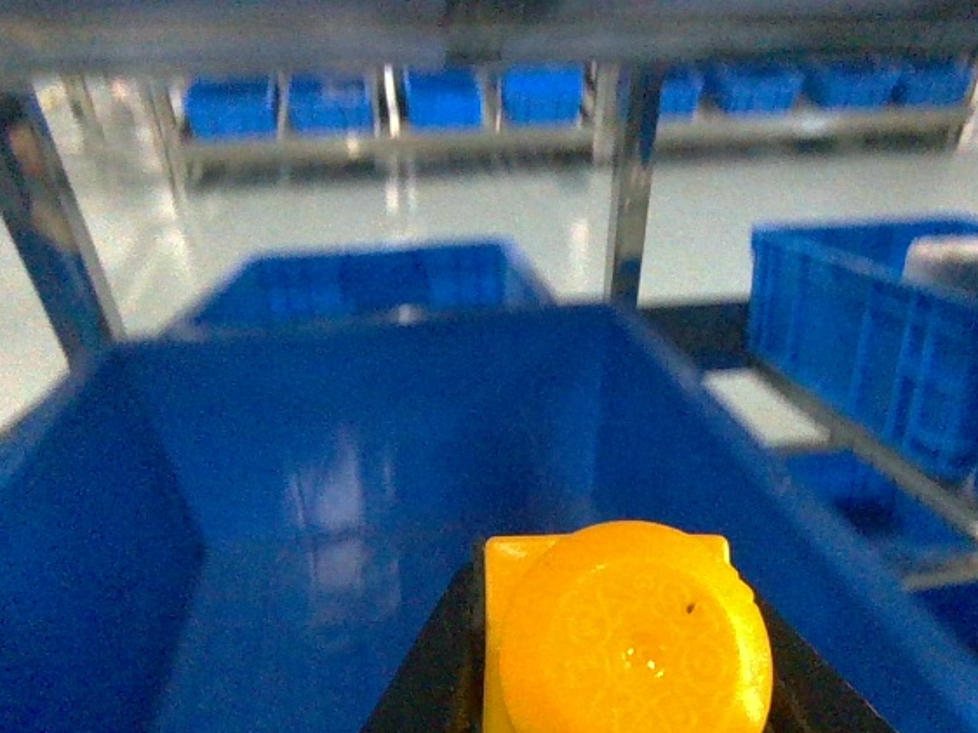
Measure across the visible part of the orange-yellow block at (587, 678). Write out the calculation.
True size ≈ 3.0 cm
Edges: (486, 678), (773, 678)
Apparent size = 773 − 486 = 287 px
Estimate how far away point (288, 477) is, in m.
0.515
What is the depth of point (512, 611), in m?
0.074
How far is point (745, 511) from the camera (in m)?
0.313
